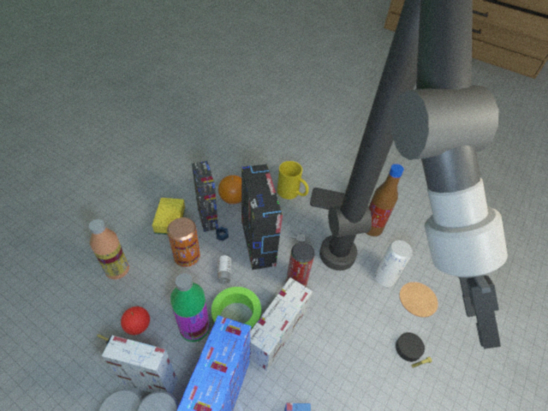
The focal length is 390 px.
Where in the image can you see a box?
[278,323]

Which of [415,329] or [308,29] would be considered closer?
[415,329]

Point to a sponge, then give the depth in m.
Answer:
(167, 214), 1.016 m

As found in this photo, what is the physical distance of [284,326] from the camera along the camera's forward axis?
0.772 m

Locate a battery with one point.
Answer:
(223, 270)

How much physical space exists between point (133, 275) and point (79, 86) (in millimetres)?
869

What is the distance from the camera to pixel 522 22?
5.030 feet

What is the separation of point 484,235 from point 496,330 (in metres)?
0.129

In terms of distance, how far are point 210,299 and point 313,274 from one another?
0.858 ft

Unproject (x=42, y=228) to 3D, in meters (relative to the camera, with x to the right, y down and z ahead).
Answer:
(-0.605, 0.059, 1.007)

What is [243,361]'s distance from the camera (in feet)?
2.316

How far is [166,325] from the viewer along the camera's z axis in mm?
858

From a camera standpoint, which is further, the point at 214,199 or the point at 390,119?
the point at 214,199

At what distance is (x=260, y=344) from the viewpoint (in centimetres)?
74.6

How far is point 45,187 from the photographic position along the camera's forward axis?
3.600 feet

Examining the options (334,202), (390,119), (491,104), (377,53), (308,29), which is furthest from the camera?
(308,29)

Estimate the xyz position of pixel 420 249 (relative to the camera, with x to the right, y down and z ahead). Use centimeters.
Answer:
(39.6, 11.9, 103.8)

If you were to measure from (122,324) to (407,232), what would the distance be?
75.9cm

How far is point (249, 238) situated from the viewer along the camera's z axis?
3.039 feet

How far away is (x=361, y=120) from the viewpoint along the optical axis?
1400 mm

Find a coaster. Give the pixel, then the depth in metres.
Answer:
(418, 299), 0.935 metres
